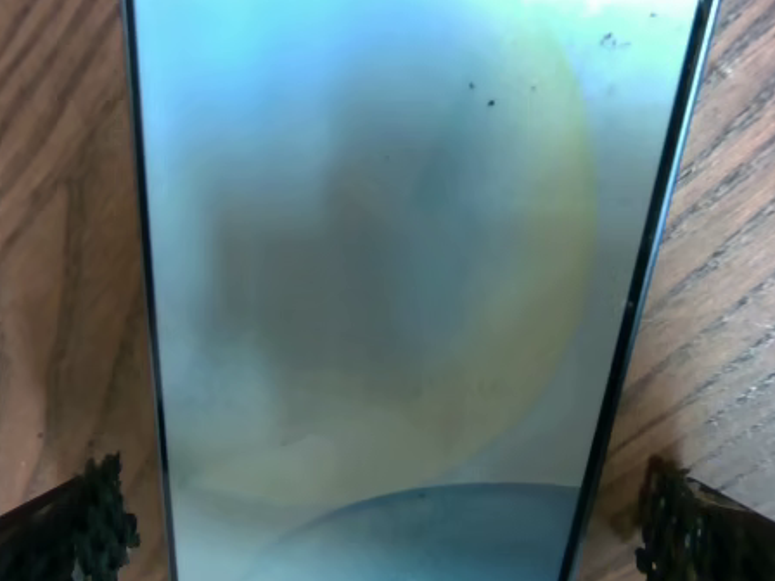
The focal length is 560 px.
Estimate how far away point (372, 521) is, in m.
0.097
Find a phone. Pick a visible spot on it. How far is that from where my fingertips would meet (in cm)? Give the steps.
Where the fingertips would meet: pixel (384, 501), depth ~ 9.5 cm
Phone: pixel (410, 142), depth ~ 7.2 cm
Ahead = object depth - fingertip depth = 7.2 - 9.5 = -2.3 cm
Right of the fingertips ~ 0.4 cm
Down from the fingertips ~ -5.4 cm
Distance = sqrt(ahead**2 + right**2 + down**2) = sqrt((-2.3)**2 + 0.4**2 + (-5.4)**2) = 5.9 cm
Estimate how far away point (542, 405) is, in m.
0.083
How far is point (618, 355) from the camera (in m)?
0.079
